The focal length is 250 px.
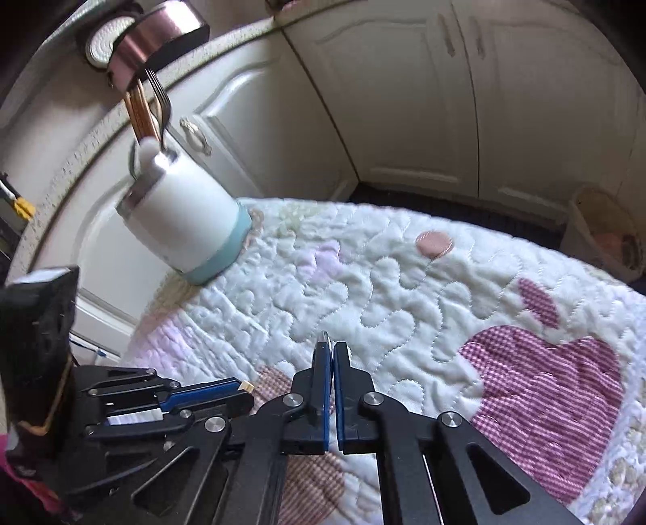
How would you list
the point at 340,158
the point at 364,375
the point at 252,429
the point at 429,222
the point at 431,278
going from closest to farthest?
1. the point at 252,429
2. the point at 364,375
3. the point at 431,278
4. the point at 429,222
5. the point at 340,158

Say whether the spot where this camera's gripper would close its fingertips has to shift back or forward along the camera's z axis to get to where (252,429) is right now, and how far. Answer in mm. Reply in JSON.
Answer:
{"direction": "back", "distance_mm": 66}

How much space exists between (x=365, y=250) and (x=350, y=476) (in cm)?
14.7

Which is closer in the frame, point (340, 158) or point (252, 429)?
point (252, 429)

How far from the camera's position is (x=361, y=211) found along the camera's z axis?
19.5 centimetres

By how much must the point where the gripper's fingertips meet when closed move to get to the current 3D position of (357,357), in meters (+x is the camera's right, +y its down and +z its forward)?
(0.018, 0.006, 0.015)

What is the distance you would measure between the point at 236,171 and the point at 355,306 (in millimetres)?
507

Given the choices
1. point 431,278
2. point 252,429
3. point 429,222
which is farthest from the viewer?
point 429,222

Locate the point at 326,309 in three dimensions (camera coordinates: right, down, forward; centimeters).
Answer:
(0.1, 1.5, 16.6)

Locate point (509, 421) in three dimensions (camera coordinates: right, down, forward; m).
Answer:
(0.096, 0.070, 0.089)

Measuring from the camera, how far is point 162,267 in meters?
0.442

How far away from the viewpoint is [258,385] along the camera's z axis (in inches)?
6.25

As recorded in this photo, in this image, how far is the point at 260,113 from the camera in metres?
0.498

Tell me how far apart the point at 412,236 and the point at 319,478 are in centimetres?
16.6

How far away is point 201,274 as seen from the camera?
9.17 inches

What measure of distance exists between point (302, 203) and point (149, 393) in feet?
0.702

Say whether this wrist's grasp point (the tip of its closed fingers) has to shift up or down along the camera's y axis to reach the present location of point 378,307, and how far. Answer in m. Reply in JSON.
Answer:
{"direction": "up", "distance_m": 0.024}

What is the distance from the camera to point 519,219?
610 millimetres

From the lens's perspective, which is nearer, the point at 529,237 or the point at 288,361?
the point at 288,361

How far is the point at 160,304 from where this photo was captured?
0.269 m

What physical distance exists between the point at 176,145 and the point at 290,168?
335 millimetres

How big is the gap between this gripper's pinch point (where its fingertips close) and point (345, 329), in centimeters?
3.0

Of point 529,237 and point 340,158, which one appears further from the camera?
point 340,158

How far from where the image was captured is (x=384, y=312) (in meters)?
0.150

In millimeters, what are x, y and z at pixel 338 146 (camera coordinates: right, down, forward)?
(49, -483, 762)

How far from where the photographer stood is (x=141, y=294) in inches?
16.35

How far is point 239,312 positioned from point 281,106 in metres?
0.606
